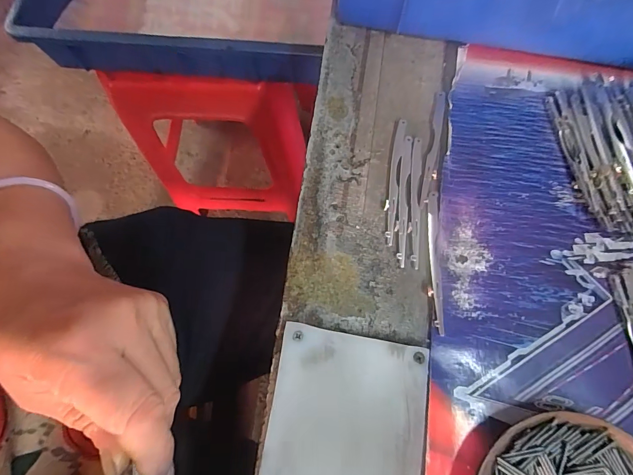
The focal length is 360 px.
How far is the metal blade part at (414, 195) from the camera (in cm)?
26.3
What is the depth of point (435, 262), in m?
0.25
